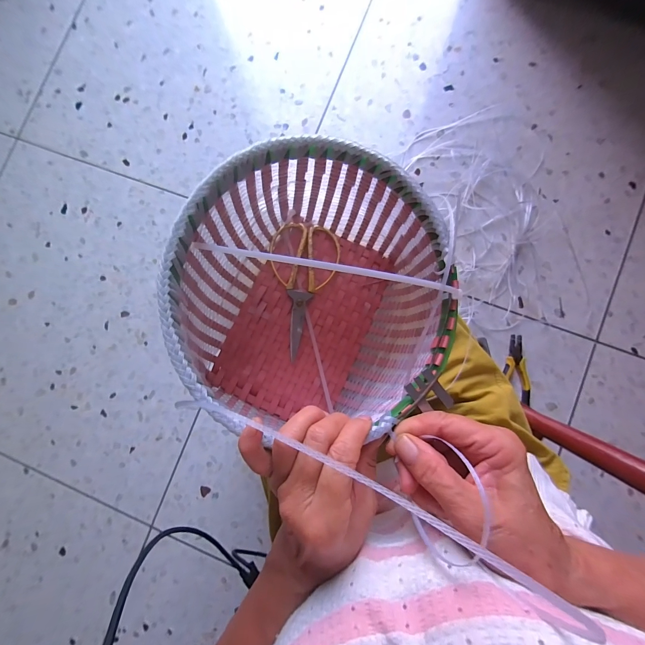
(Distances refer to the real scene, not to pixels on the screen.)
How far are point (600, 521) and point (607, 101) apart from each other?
1140 mm

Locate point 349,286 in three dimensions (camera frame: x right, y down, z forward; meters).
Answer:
(0.038, -0.050, 0.396)

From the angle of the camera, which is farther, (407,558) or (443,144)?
(443,144)

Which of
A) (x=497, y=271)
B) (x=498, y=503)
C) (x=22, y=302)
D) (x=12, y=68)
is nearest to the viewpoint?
(x=498, y=503)

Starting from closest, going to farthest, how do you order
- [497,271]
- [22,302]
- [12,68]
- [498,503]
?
[498,503] < [497,271] < [22,302] < [12,68]

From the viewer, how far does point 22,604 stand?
2.699 ft

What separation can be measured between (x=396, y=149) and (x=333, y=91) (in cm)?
26.3

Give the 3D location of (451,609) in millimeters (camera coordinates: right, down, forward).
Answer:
(69, 155, 156)

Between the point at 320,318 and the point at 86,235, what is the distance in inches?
35.40

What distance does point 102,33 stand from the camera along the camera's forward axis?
3.109 feet

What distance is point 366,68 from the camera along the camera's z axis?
871 millimetres

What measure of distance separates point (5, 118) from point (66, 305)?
68.6 centimetres

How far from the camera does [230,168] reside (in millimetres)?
226

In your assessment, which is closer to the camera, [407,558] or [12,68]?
[407,558]

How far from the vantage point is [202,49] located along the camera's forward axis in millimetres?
914

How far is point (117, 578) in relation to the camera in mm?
793

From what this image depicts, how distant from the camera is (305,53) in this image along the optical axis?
0.889m

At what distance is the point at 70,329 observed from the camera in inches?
33.41

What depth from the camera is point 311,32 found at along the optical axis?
0.898 meters

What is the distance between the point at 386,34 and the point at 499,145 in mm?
487

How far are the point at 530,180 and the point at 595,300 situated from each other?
36.6cm

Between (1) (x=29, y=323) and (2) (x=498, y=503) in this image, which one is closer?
(2) (x=498, y=503)

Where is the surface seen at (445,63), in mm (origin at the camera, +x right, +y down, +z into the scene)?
(367, -774, 863)
